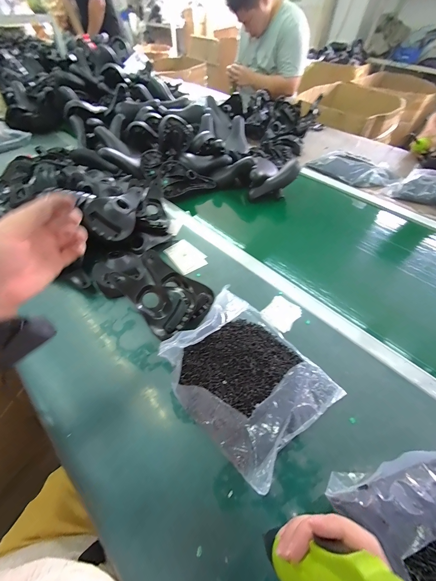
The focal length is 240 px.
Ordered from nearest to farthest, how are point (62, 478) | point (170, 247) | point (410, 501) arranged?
point (410, 501)
point (62, 478)
point (170, 247)

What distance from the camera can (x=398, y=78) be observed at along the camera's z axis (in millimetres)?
1896

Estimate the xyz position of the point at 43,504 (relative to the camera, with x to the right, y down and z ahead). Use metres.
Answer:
(-0.295, 0.361, 0.401)

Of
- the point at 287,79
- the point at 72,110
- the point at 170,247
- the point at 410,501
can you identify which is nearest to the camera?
the point at 410,501

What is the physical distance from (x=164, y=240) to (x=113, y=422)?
412mm

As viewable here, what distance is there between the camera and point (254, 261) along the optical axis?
23.65 inches

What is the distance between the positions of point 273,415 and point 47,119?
1.328 meters

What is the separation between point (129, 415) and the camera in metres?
0.400

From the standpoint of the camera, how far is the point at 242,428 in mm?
362

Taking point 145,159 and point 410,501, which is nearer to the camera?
point 410,501

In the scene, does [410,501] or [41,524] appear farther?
[41,524]

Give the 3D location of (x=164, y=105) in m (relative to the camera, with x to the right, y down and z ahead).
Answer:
(-0.219, -0.762, 0.980)

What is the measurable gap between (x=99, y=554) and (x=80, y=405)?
0.191 meters

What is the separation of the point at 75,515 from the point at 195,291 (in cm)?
42.6

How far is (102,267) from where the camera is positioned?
21.28 inches

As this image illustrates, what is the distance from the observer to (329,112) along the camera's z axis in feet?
3.844

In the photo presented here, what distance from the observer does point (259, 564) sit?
29.4cm

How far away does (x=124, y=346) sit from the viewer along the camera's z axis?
0.463 metres

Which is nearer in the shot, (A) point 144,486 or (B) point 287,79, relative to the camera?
(A) point 144,486

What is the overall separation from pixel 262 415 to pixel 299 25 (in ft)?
5.653

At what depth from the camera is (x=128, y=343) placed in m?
0.465

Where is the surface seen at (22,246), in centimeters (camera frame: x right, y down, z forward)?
(-20.8, -4.7, 25.3)

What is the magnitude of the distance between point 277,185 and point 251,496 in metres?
0.761
